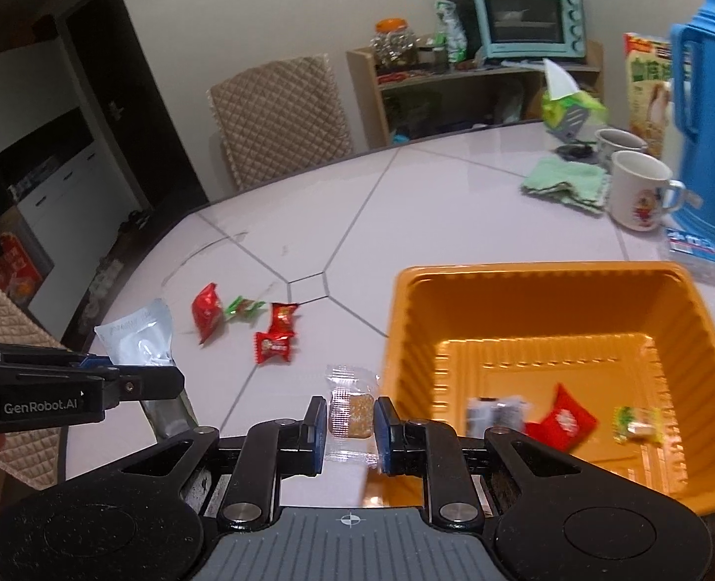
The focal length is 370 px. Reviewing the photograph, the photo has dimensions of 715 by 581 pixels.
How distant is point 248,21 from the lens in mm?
1077

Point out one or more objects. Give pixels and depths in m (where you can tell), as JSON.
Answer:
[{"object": "clear-wrapped biscuit", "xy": [354, 410]}, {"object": "red twist-end packet", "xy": [277, 340], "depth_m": 0.349}, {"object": "orange tray", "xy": [539, 282], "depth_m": 0.280}]

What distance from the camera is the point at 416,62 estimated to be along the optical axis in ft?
3.491

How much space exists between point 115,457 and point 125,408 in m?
0.066

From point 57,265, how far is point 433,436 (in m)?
2.532

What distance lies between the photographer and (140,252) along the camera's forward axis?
2.362 m

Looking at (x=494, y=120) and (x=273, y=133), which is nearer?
(x=273, y=133)

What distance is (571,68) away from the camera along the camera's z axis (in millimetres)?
985

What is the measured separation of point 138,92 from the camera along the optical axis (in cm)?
227.8

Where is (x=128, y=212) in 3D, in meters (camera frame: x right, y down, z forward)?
(-1.949, -0.706, 2.689)

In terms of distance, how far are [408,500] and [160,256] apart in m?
0.585

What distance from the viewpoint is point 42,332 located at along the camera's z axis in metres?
0.749

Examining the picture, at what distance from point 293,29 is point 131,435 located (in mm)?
1398

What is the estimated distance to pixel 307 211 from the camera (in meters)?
0.576

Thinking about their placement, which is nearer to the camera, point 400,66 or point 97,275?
point 400,66

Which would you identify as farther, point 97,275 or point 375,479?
point 97,275

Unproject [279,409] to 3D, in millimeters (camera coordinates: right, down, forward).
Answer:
(-70, 107, 316)

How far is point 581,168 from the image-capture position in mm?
464
